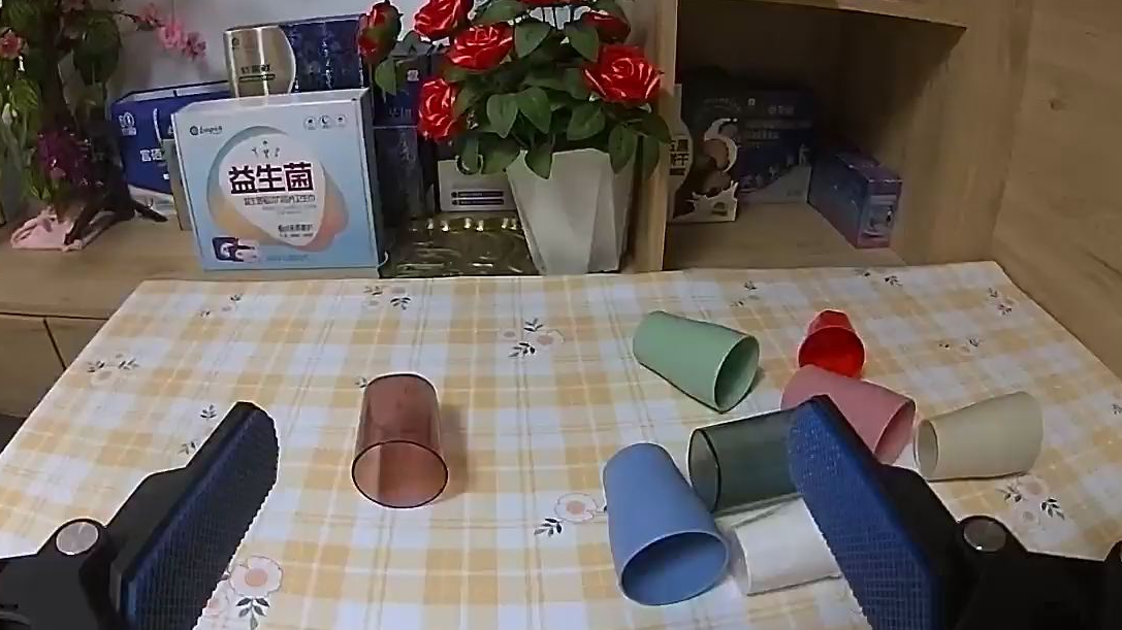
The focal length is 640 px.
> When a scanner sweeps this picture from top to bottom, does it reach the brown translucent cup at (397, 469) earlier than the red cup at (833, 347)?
no
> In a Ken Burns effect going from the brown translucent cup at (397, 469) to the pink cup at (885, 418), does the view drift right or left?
right
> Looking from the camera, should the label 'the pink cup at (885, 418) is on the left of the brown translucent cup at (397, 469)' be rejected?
yes
